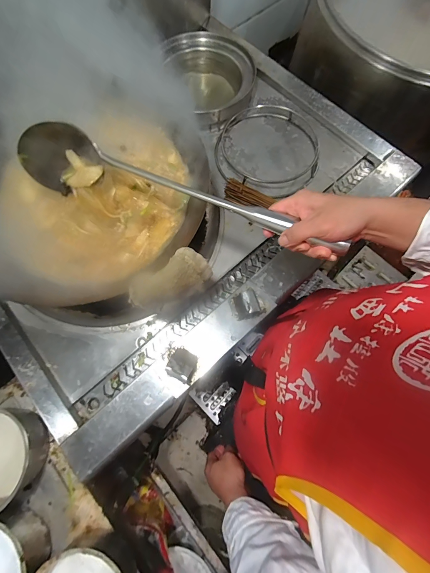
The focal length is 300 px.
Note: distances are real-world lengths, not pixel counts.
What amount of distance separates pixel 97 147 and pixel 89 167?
65 mm

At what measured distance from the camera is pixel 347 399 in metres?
0.273

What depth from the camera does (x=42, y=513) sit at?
548 millimetres

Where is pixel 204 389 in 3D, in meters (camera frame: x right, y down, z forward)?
(-0.050, 0.441, 1.360)

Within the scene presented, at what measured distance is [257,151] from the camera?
757mm

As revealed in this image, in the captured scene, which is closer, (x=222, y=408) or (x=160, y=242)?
(x=160, y=242)

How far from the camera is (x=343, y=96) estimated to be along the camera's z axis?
0.837 meters

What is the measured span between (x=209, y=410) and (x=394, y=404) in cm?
119.3

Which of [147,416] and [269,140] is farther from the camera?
[269,140]

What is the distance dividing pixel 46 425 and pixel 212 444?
0.878 m

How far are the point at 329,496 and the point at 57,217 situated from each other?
590 millimetres

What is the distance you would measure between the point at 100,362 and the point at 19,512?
259 millimetres

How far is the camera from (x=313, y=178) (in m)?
0.746

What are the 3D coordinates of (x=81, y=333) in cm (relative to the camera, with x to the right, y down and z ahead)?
(-29.1, 9.6, 64.6)

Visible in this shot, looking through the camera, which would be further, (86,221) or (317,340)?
(86,221)

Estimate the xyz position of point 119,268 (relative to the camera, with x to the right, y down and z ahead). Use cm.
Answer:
(-17.9, -3.8, 54.2)

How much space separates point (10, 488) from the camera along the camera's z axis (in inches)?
20.64

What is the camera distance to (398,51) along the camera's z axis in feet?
3.225

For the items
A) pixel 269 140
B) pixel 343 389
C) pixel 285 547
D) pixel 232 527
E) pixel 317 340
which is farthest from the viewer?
pixel 269 140

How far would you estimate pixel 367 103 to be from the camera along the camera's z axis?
80.2 centimetres

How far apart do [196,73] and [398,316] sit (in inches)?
35.35

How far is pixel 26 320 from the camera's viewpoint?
64.1 cm

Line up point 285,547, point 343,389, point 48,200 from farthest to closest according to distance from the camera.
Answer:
point 48,200 > point 285,547 > point 343,389
